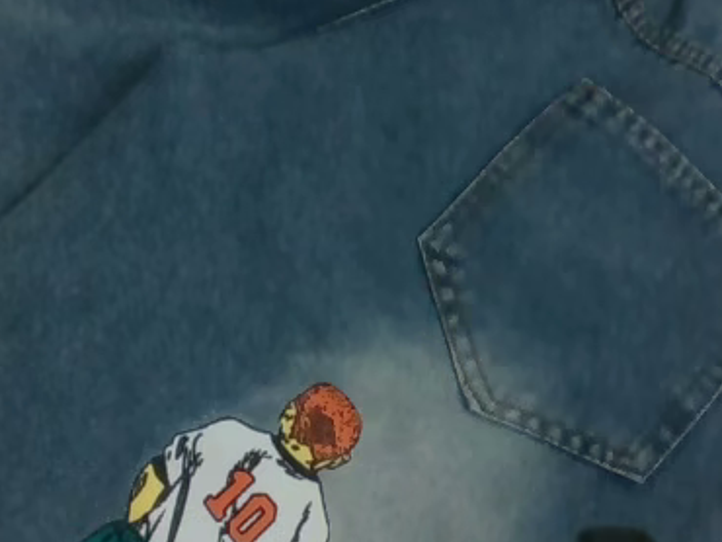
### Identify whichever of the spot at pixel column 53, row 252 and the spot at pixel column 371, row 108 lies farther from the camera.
the spot at pixel column 371, row 108

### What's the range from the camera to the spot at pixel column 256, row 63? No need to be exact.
17 inches

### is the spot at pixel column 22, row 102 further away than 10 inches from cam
yep

